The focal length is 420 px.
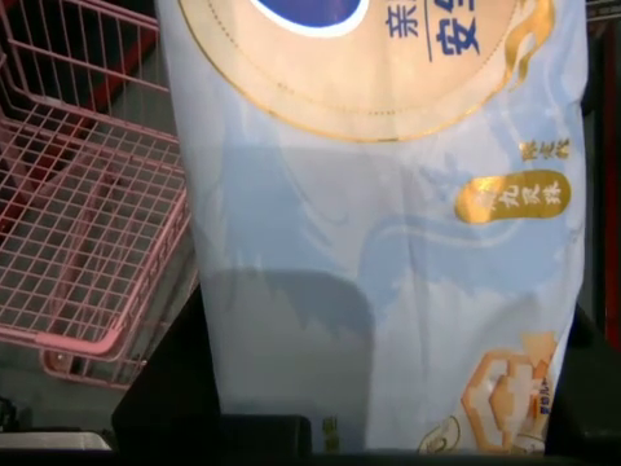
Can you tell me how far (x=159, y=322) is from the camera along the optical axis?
1.158 meters

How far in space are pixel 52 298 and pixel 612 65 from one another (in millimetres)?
2344

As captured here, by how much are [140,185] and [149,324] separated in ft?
1.312

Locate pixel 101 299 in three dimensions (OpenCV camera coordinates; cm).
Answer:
(-55.1, 17.7, 114.3)

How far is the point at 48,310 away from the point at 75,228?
0.732 feet

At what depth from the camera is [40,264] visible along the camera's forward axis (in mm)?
1162

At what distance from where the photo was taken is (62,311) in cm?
111.7

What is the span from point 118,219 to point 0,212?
26.7 centimetres

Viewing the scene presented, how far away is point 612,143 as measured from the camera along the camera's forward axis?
1658 mm

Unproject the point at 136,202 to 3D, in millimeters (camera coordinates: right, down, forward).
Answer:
(-508, -89, 1263)

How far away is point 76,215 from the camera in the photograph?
1.193m

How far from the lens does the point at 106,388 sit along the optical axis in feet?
3.552

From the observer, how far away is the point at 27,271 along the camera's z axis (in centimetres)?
113.5

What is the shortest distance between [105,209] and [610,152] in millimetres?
1862

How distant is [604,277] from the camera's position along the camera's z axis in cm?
144.6

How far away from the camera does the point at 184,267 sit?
4.062 ft

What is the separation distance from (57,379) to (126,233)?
1.319 ft

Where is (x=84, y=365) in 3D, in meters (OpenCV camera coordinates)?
(-0.544, 0.321, 1.044)
